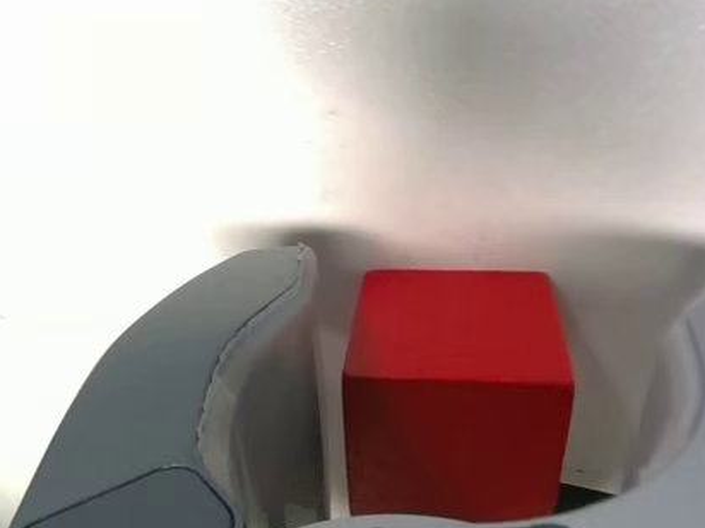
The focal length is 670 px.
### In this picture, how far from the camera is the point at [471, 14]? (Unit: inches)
4.9 inches

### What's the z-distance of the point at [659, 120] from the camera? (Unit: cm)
13.1 centimeters

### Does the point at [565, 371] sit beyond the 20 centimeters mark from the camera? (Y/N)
N

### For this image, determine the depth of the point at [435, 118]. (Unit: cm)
13.4 centimeters

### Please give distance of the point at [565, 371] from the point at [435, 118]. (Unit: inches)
2.1 inches

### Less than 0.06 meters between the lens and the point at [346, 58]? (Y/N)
N

